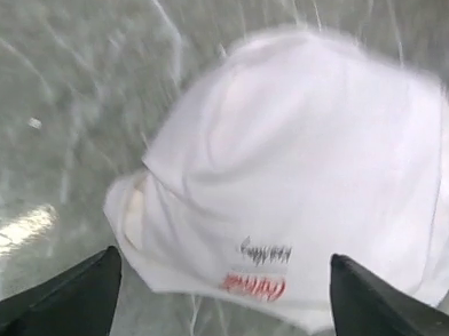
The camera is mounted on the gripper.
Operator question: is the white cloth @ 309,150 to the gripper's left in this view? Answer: No.
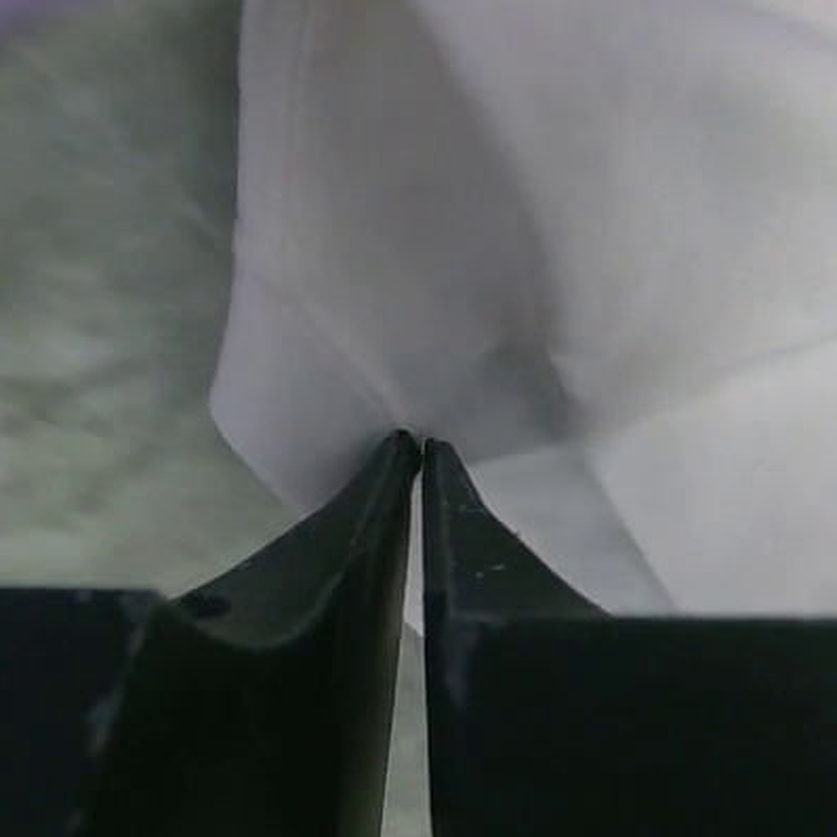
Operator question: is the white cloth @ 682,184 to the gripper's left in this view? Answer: No.
